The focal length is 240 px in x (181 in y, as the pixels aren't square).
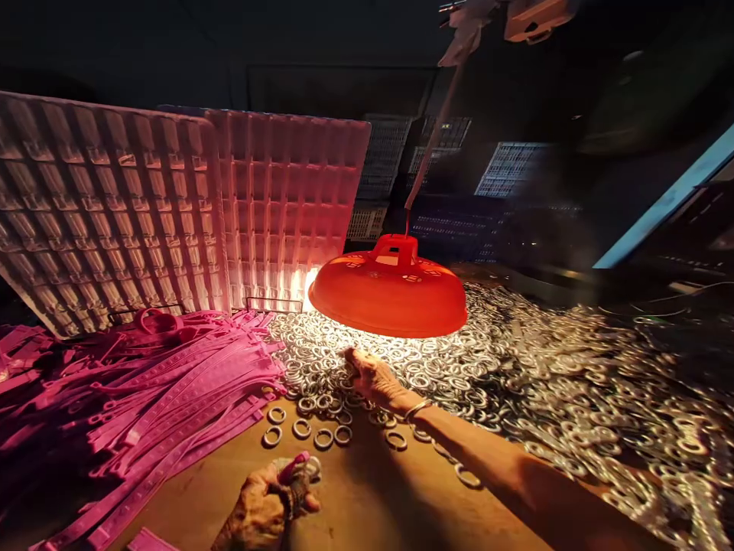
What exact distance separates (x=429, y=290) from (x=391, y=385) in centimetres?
26.2

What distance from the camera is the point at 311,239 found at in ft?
1.736

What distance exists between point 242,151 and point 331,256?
0.334 meters

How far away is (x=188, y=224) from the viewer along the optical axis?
1.275ft

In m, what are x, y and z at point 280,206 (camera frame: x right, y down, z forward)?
(-0.176, -0.193, 0.464)

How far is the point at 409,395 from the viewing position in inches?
18.97

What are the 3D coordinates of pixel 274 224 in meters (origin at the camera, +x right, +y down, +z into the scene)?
(-0.196, -0.149, 0.483)

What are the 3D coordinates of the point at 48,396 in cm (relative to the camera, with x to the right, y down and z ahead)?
(-47.9, 25.1, 24.3)

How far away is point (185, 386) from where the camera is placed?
0.313m

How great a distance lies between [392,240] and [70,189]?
0.519 metres

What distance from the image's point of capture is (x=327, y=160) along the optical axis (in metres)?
0.457

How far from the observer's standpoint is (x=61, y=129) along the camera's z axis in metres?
0.209

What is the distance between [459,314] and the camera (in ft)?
1.481

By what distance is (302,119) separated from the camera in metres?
0.397

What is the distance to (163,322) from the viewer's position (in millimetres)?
453

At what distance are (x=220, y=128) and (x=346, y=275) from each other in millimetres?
392

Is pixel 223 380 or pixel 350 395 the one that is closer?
pixel 223 380

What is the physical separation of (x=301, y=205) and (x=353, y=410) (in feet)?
1.726

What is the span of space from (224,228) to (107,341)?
0.447 metres
